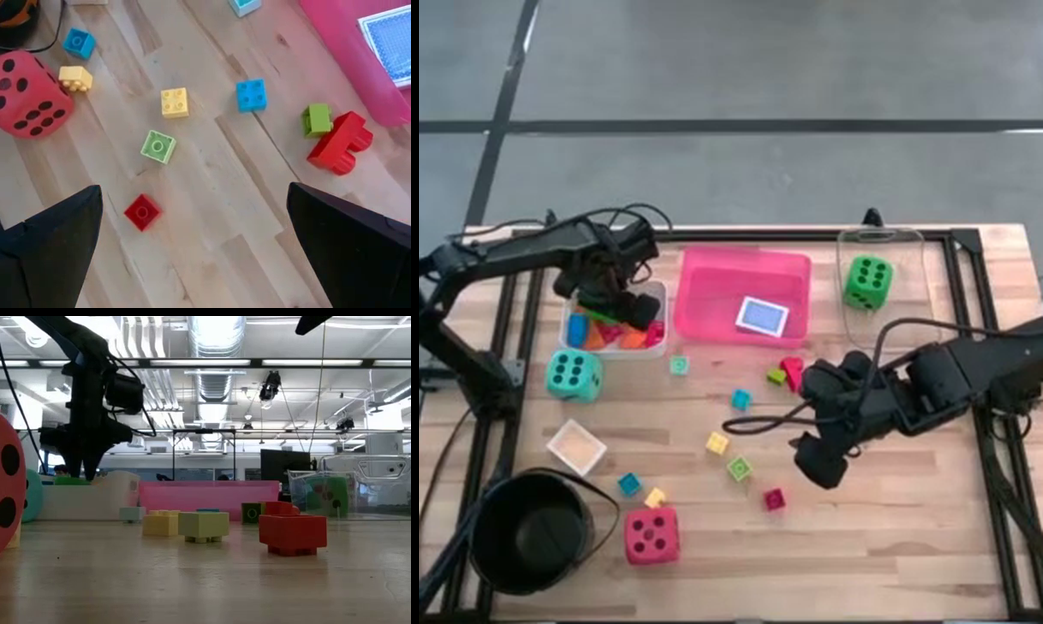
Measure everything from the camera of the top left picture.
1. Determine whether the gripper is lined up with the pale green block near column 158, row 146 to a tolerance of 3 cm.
No.
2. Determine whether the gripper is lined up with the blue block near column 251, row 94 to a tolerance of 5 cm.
No.
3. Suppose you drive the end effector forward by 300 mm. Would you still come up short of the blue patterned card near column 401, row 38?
No.
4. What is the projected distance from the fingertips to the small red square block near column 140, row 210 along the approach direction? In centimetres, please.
18.6
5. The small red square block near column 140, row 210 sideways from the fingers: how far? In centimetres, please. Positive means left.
+5.1
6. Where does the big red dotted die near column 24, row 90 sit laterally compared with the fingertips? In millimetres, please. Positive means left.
+183
